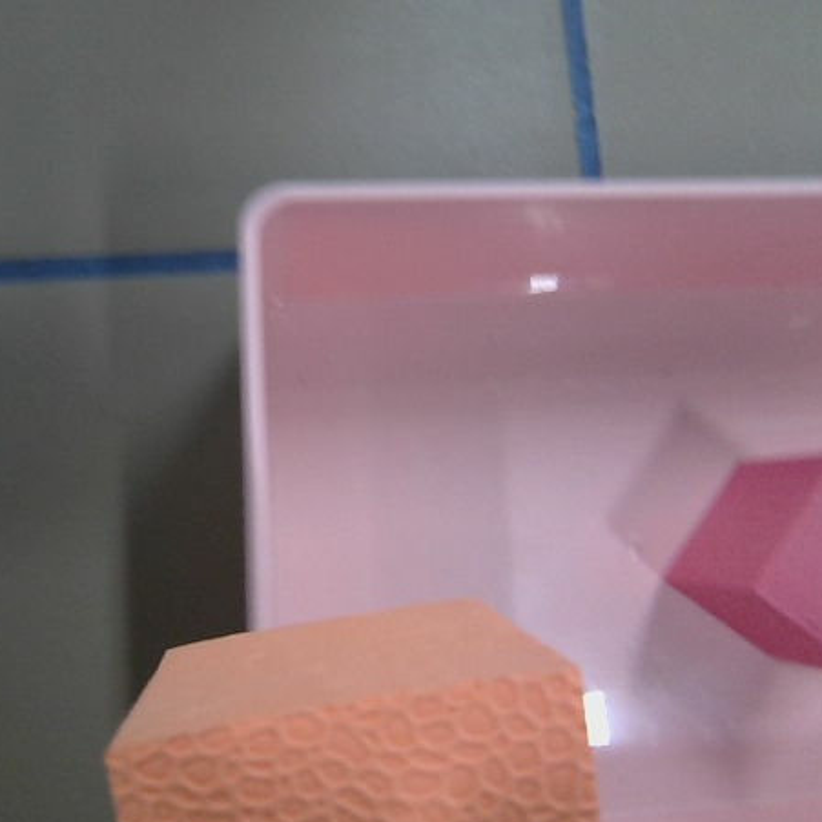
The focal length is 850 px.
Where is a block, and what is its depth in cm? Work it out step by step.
Position in the image: (407, 739)
Opposite edges: (115, 738), (585, 738)
Span in pixels = 585 - 115 = 470 px
Actual span ~ 6.5 cm
Depth = focal length * actual span / span in pixels = 850 * 6.5 / 470 = 11.8 cm
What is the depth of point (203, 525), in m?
0.345
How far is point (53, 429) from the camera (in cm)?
34.3
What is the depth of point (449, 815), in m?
0.116
